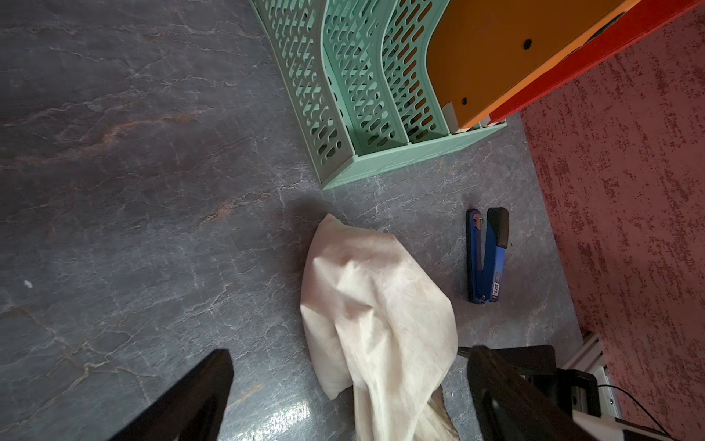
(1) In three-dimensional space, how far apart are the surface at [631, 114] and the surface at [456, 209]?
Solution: Estimated: 46.1 centimetres.
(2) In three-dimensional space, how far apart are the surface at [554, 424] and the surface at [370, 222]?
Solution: Estimated: 29.3 centimetres.
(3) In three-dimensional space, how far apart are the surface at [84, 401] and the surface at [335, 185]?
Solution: Estimated: 28.5 centimetres.
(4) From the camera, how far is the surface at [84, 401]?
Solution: Depth: 18.8 centimetres.
